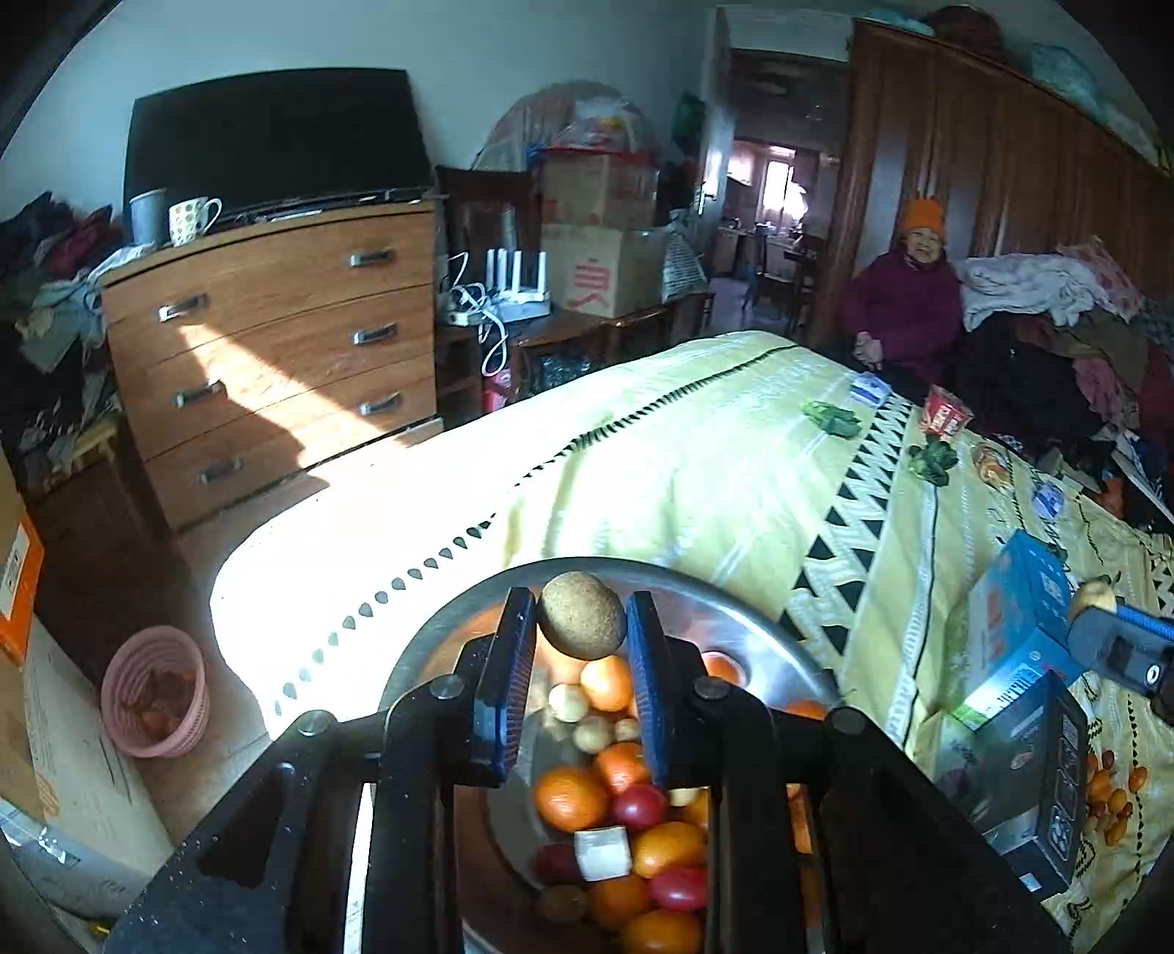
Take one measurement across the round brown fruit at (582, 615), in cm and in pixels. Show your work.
Real size ~ 2.2 cm
Opposite edges: (554, 647), (608, 587)
Apparent size = sqrt((608 - 554)**2 + (647 - 587)**2) = 81 px
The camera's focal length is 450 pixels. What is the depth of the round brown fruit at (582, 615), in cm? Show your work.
Distance from the camera = focal length * real size / apparent size = 450 * 2.2 / 81 = 12.2 cm
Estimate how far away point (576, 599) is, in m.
0.12
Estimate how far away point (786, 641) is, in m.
0.28
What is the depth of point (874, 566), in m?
0.44
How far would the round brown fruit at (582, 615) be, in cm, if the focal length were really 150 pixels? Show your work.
Distance from the camera = focal length * real size / apparent size = 150 * 2.2 / 81 = 4.1 cm
